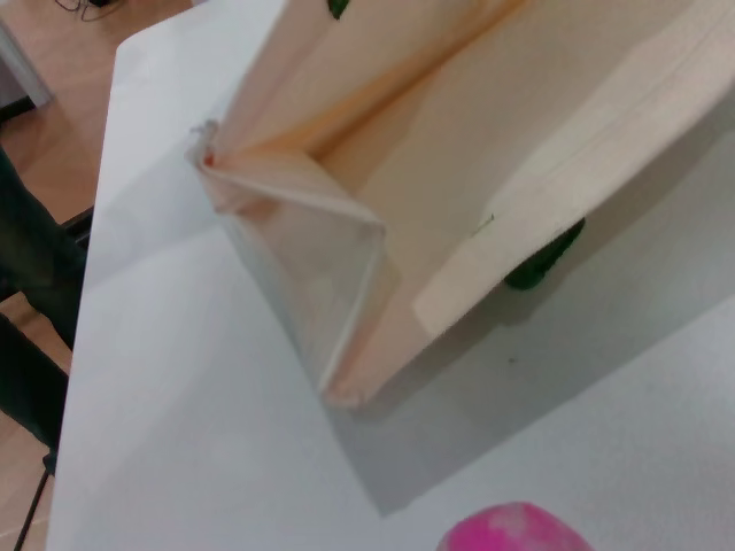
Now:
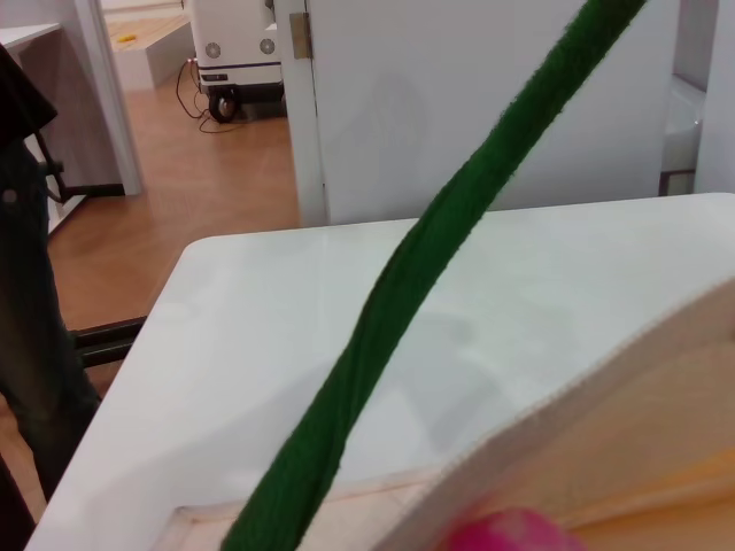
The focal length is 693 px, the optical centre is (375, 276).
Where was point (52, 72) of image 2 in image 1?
out of view
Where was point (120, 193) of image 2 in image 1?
[30, 107]
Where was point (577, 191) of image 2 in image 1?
out of view
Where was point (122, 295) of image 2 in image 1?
[72, 194]
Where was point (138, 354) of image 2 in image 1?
[109, 119]
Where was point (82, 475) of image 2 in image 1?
[103, 197]
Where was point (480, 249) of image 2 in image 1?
out of view
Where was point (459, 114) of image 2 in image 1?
out of view
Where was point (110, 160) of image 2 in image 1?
[6, 75]
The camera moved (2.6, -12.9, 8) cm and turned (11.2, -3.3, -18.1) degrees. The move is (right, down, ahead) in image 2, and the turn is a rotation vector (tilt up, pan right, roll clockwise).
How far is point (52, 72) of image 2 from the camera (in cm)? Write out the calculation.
Same point in image 1: out of view, so can't triangulate
Depth by eye ≈ 236.0 cm
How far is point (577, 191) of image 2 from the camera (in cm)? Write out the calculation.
Same point in image 1: out of view, so can't triangulate
Depth by eye ≈ 74.7 cm
